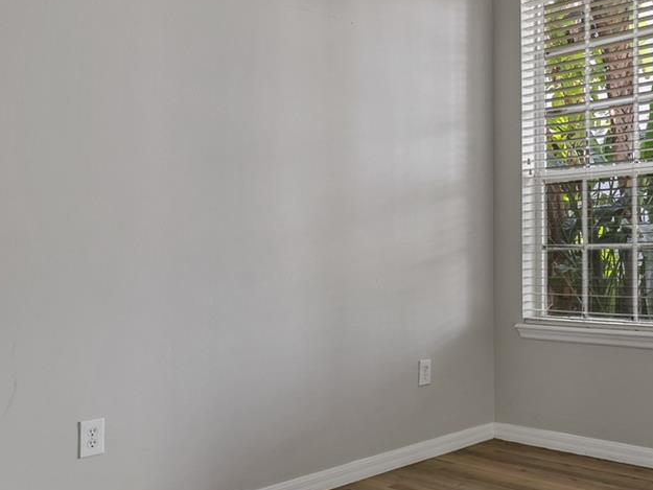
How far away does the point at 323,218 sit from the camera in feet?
11.2

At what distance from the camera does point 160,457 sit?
292cm

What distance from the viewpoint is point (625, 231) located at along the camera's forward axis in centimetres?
357

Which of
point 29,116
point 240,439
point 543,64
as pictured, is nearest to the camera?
point 29,116

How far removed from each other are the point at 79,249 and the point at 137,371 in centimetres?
45

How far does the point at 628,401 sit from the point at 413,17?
2030mm

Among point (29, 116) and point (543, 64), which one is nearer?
point (29, 116)

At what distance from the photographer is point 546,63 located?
392cm

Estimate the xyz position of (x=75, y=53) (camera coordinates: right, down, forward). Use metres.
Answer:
(-0.77, -0.61, 2.75)

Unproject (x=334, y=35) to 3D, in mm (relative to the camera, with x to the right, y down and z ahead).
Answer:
(51, -884, 3464)

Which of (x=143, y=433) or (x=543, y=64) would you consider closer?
(x=143, y=433)

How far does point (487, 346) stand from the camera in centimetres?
412

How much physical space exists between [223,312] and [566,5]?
2215mm

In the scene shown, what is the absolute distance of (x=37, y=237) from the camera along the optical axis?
2.66 meters

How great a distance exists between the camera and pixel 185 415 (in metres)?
2.99

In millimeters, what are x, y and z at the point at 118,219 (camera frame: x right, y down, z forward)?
(-663, -83, 2833)

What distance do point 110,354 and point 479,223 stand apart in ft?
6.51

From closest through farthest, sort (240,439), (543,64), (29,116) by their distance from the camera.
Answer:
(29,116) < (240,439) < (543,64)

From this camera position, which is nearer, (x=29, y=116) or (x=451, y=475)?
(x=29, y=116)

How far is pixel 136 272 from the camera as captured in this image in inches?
113

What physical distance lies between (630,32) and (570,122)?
51 cm

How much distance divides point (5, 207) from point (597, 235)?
2469 mm

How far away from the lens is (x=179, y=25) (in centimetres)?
298
